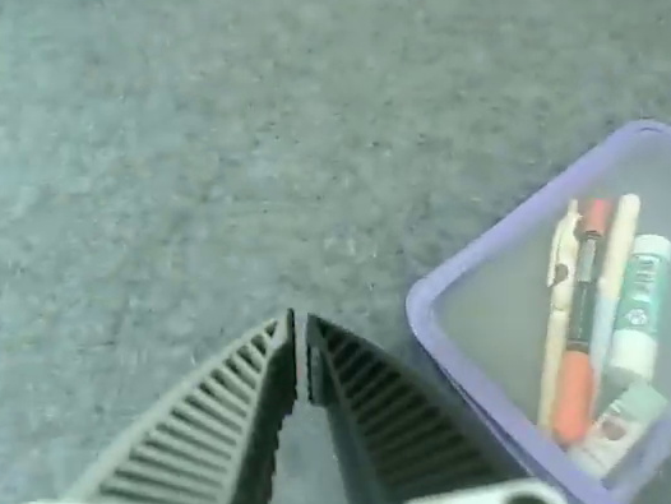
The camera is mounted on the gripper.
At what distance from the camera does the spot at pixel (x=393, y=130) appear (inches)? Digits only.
13.6
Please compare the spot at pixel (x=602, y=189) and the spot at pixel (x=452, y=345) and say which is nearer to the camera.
spot at pixel (x=452, y=345)
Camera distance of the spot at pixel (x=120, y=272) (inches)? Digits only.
11.2
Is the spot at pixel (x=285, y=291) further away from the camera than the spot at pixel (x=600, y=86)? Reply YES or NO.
NO
